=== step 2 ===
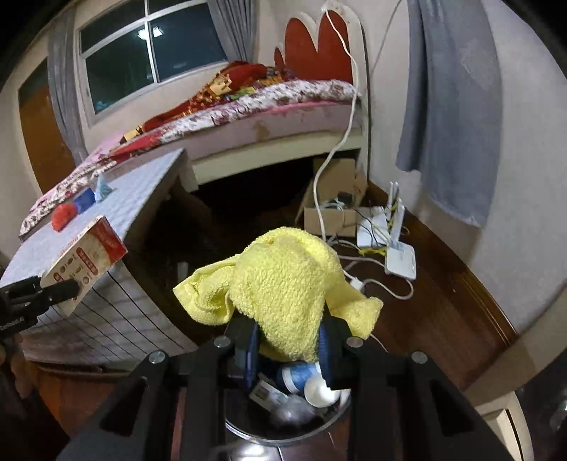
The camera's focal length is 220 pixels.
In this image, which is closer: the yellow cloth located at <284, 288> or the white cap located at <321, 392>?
It looks like the yellow cloth is nearer.
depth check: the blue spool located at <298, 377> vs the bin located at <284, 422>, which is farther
The blue spool, by depth.
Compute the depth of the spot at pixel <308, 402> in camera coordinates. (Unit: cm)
Roughly 32.7 cm from the viewpoint.
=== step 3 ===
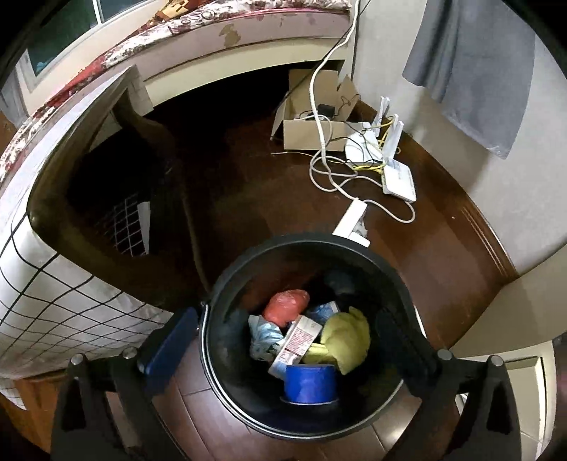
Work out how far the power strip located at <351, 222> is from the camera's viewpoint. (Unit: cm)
Somewhere near 47.6 cm.
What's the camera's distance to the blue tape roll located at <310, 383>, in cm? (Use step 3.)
23.6 cm or so.
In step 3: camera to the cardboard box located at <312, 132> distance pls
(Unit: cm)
Approximately 61.1 cm.
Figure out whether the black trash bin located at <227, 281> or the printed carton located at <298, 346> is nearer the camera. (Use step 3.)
the black trash bin
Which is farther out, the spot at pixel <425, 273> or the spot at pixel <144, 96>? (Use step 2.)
My answer is the spot at pixel <144, 96>.
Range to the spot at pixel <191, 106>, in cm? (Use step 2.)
About 129.9 cm.
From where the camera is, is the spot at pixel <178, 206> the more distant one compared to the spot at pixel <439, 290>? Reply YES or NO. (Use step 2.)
YES
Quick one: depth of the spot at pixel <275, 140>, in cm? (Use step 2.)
The camera is 75.3 cm from the spot at pixel <275, 140>.
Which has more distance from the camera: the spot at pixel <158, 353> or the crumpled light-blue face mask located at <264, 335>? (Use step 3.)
The crumpled light-blue face mask located at <264, 335>, it's more distant.
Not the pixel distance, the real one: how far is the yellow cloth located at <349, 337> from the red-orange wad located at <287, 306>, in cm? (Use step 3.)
The distance is about 11.2 cm.
